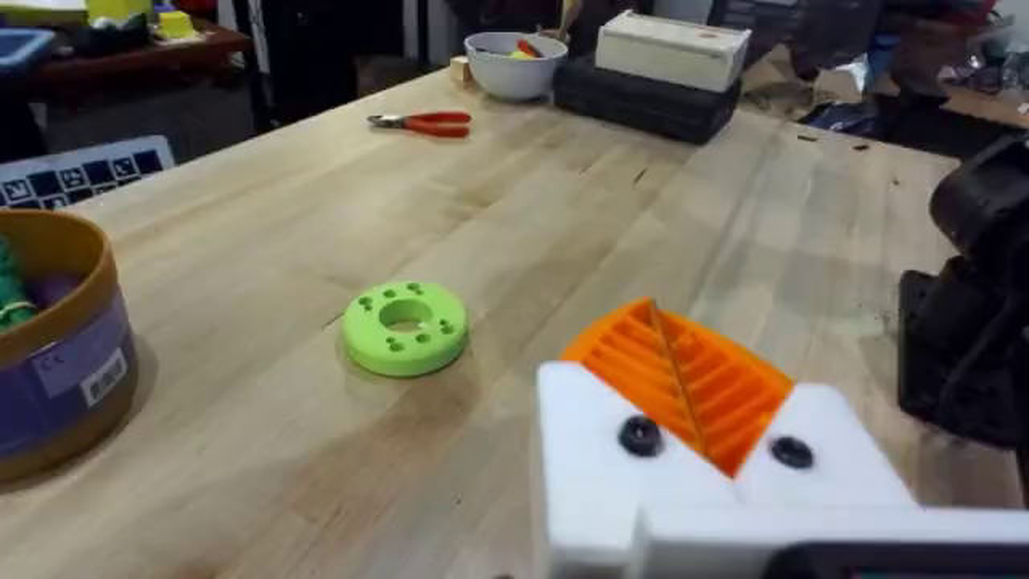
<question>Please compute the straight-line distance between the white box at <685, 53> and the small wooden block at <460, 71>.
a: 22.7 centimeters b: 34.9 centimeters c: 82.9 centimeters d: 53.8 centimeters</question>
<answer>b</answer>
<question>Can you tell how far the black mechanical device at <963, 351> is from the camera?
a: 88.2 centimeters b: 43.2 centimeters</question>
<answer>b</answer>
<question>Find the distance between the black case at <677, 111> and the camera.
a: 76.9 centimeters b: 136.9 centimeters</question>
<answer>a</answer>
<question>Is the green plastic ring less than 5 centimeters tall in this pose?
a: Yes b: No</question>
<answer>a</answer>
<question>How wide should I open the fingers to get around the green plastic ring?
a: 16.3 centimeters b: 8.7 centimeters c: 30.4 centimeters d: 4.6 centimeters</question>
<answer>b</answer>
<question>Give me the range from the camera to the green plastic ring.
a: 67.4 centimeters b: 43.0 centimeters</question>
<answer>b</answer>
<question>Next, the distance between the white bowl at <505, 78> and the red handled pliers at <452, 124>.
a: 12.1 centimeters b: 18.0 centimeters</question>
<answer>a</answer>
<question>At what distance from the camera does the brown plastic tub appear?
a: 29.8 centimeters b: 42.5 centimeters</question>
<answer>a</answer>
